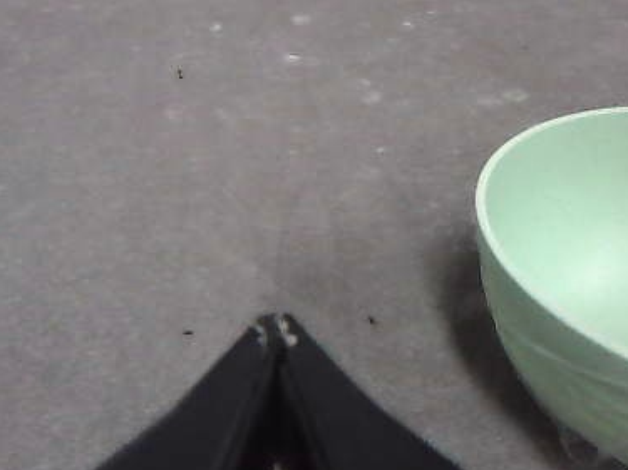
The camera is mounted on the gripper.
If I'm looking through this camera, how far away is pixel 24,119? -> 464 millimeters
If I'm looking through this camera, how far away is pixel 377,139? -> 438 millimeters
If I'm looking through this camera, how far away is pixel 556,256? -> 302 millimeters
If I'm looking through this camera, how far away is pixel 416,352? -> 304 millimeters
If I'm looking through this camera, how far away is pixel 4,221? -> 377 millimeters
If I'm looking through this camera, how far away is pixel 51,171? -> 414 millimeters
